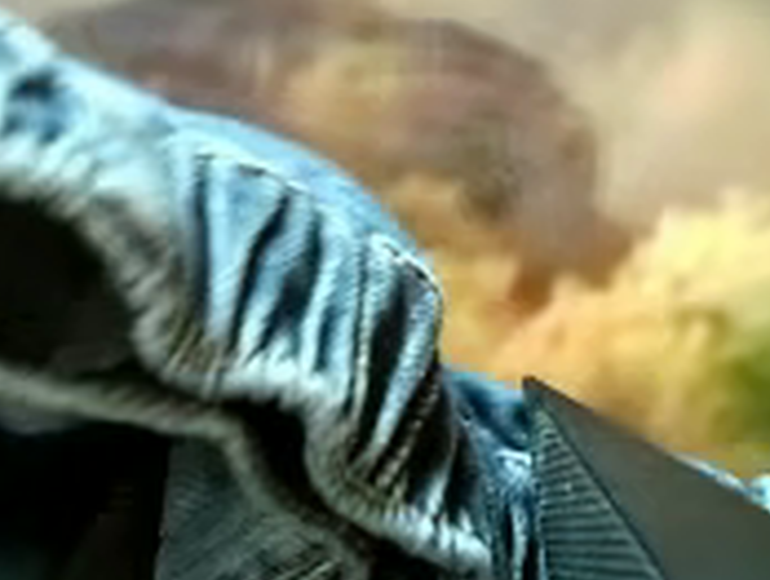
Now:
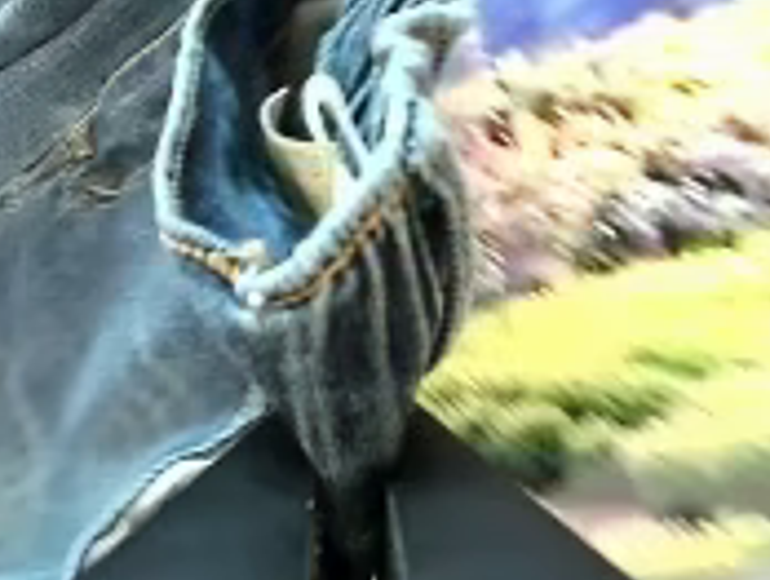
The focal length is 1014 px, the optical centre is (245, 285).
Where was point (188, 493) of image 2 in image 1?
on the gripper
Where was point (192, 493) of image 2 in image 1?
on the gripper
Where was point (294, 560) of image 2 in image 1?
on the gripper
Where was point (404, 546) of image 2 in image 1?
on the gripper
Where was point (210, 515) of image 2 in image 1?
on the gripper
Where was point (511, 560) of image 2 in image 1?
on the gripper
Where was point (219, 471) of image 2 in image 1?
on the gripper
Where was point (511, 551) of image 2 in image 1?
on the gripper
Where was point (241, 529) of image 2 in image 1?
on the gripper
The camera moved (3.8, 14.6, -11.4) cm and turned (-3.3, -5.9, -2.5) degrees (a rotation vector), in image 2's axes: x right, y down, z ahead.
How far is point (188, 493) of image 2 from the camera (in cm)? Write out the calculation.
Match in image 1: it moves with the camera, so can't triangulate
Estimated depth ≈ 11.7 cm
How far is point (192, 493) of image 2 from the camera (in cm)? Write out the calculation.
Match in image 1: it moves with the camera, so can't triangulate
Estimated depth ≈ 11.7 cm
